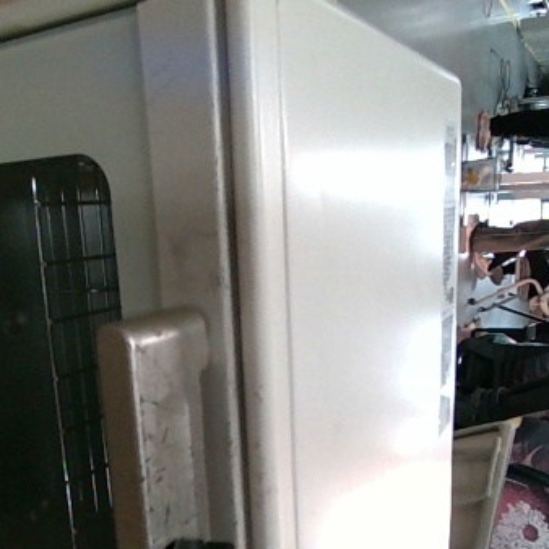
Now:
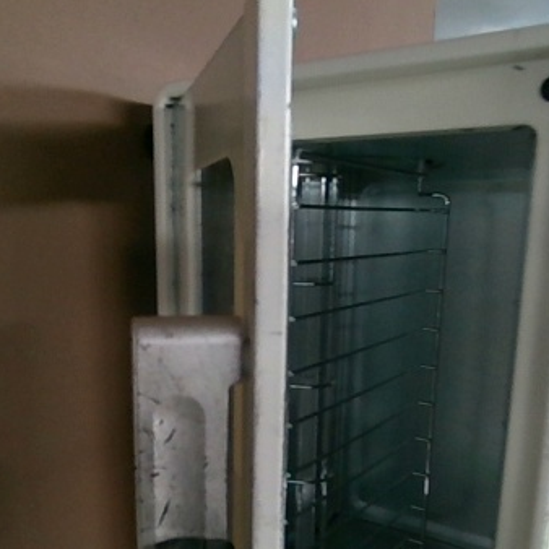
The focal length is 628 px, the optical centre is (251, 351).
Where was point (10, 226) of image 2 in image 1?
out of view
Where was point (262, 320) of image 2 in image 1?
moved
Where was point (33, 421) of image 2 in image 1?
out of view
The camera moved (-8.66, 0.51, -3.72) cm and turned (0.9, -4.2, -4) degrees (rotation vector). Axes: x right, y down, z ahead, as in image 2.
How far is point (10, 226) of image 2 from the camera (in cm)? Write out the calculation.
Match in image 1: out of view, so can't triangulate
Depth by eye ≈ 25.9 cm
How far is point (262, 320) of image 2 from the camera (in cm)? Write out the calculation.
Match in image 1: it moved, so can't triangulate
Depth by eye ≈ 14.7 cm
